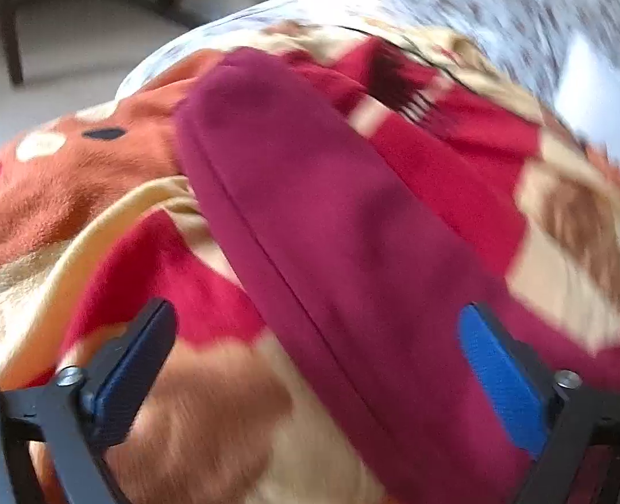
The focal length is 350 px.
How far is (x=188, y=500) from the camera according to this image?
0.109 m

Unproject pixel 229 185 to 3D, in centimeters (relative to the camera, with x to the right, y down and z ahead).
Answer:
(-4.3, -3.4, 18.1)

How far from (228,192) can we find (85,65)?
1326mm

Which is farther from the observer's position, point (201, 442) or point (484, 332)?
point (201, 442)

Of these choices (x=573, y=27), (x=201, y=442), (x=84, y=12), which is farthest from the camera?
(x=84, y=12)

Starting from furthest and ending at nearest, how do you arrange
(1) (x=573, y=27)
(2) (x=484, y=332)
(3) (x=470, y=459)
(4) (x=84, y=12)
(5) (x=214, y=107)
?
(4) (x=84, y=12), (1) (x=573, y=27), (5) (x=214, y=107), (3) (x=470, y=459), (2) (x=484, y=332)

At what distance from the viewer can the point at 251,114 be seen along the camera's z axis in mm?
189

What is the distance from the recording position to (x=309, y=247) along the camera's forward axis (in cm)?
17.1

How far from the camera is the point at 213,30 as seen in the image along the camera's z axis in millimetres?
347

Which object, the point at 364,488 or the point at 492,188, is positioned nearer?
the point at 364,488

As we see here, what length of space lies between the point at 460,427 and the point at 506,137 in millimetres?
240

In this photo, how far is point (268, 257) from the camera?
165 mm

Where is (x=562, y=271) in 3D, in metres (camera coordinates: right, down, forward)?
(0.168, 0.018, 0.193)

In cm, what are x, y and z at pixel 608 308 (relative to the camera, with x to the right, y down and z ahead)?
(23.5, 5.4, 20.4)

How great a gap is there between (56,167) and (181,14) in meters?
1.533

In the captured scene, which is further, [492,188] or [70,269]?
[492,188]

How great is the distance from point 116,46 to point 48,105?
0.414 meters

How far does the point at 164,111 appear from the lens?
21.6 cm

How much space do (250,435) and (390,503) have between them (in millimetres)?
77

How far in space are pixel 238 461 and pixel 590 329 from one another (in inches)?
9.05

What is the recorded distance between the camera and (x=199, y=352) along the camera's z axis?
13.7 cm

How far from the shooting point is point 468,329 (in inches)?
4.23

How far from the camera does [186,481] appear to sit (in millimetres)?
111
